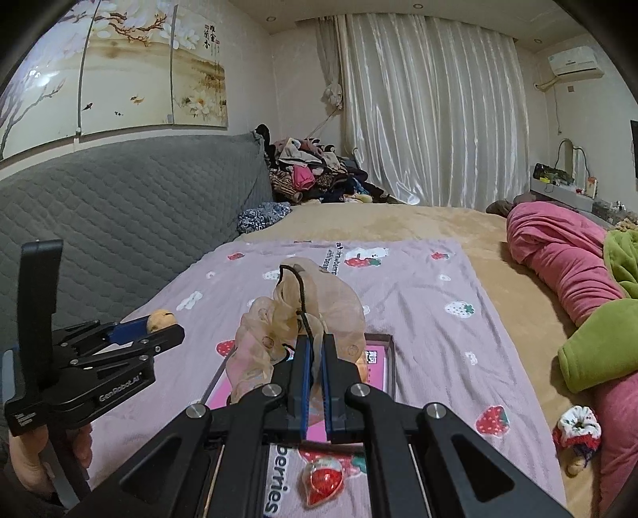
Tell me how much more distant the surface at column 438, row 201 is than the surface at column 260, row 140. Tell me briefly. About 2.1 ft further away.
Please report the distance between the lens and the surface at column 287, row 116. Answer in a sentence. That's 7.5 ft.
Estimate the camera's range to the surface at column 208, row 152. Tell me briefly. Looks like 3.7 ft.
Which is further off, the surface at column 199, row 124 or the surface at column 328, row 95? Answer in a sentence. The more distant is the surface at column 328, row 95.
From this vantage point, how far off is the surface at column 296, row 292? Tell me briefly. About 0.5 ft.
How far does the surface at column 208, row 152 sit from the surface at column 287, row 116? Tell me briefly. 5.4 ft
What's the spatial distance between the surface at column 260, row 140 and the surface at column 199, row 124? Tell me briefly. Just about 1.8 ft.
